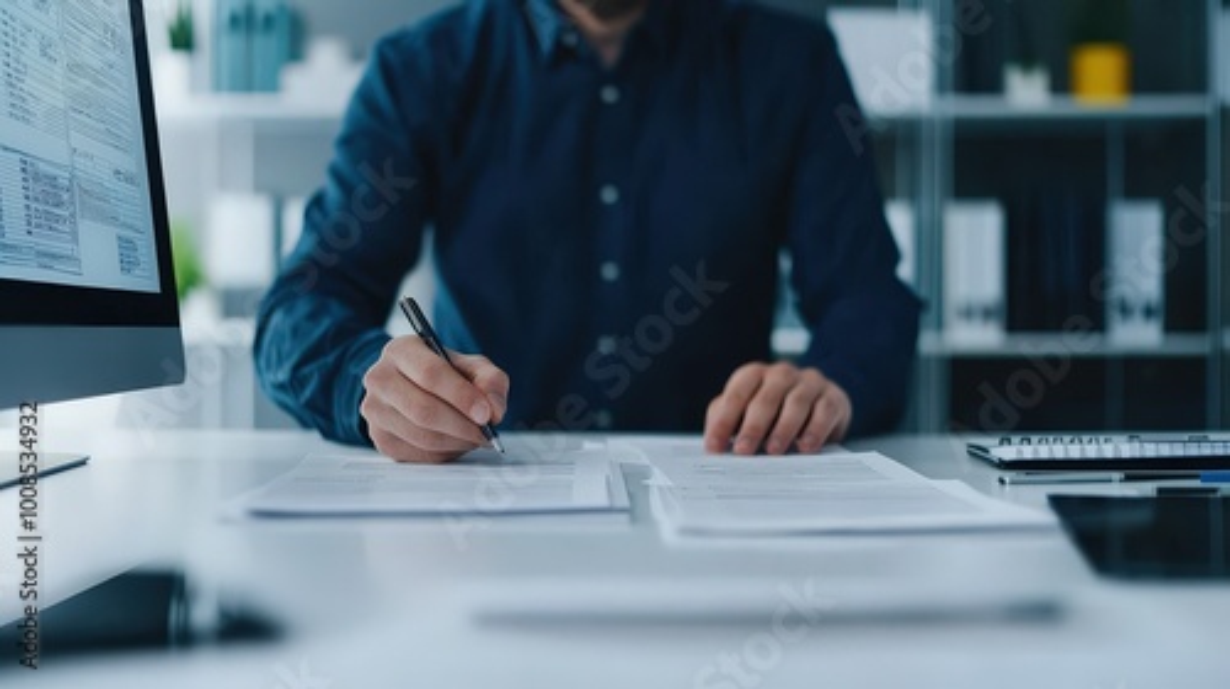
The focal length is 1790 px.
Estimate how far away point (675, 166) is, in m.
2.124
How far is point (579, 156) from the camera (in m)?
2.122
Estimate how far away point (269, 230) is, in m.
3.212
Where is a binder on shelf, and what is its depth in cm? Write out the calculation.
Position in the image: (1056, 257)
Edge pixels: (1051, 330), (1061, 178)
Span in pixels = sqrt((1061 - 1051)**2 + (330 - 178)**2) = 152 px
Physical span ~ 26.6 cm
Depth = focal length * physical span / span in pixels = 1790 * 26.6 / 152 = 313.2 cm
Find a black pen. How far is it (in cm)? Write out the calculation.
Position in the image: (441, 353)
Edge pixels: (404, 298), (503, 454)
Span in pixels = sqrt((503 - 404)**2 + (454 - 298)**2) = 185 px
Physical span ~ 14.6 cm
Depth = focal length * physical span / span in pixels = 1790 * 14.6 / 185 = 141.3 cm
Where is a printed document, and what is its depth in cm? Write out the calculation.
Position in the image: (817, 495)
Edge pixels: (650, 490), (1049, 515)
Span in pixels = sqrt((1049 - 650)**2 + (515 - 490)**2) = 400 px
Physical span ~ 27.6 cm
Depth = focal length * physical span / span in pixels = 1790 * 27.6 / 400 = 123.5 cm
